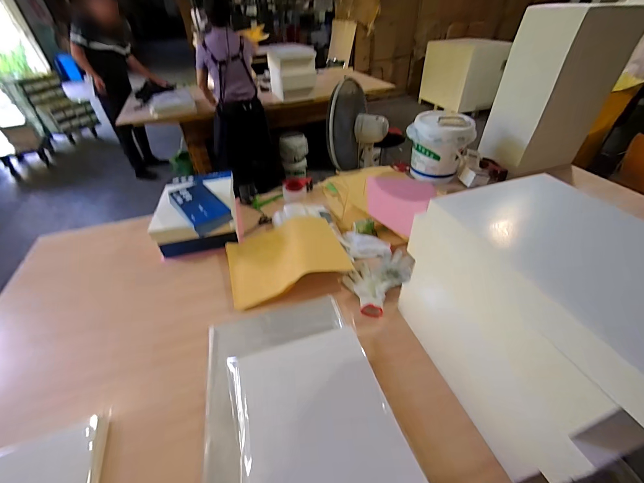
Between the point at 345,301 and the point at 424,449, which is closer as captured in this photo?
the point at 424,449

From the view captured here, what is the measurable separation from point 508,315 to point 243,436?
0.529 meters

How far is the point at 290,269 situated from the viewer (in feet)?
2.839

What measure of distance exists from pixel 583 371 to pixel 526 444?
209mm

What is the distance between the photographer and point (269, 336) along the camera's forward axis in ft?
2.536

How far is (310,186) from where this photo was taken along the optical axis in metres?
1.321

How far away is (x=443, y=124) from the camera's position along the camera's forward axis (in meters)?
1.269

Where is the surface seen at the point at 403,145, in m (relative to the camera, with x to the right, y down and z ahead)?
(0.690, -0.822, 2.473)

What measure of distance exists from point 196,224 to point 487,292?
791mm

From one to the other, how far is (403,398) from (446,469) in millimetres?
136

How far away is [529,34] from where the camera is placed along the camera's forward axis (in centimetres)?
122.9

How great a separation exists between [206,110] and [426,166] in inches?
69.27

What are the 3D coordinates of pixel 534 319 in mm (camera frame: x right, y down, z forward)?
(304, 111, 415)

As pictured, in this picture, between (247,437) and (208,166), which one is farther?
(208,166)

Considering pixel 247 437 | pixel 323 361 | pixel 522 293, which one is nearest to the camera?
pixel 522 293

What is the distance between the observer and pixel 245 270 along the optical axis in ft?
2.947

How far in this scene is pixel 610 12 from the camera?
1.054 metres

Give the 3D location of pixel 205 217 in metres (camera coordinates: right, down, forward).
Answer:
(-0.371, -0.076, 0.912)

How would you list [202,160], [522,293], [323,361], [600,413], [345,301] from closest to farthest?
[600,413] < [522,293] < [323,361] < [345,301] < [202,160]

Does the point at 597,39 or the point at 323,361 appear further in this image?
the point at 597,39

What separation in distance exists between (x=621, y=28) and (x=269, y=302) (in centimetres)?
167.7

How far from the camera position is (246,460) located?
1.722ft

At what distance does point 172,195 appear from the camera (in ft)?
3.273
